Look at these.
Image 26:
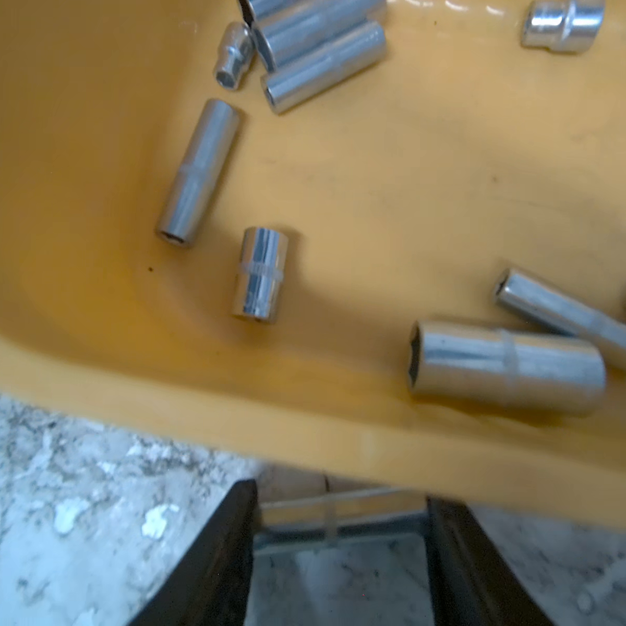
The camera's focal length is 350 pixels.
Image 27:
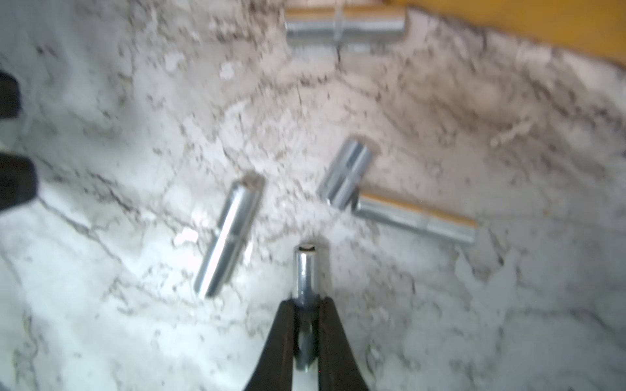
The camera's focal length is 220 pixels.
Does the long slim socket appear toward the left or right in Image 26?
Left
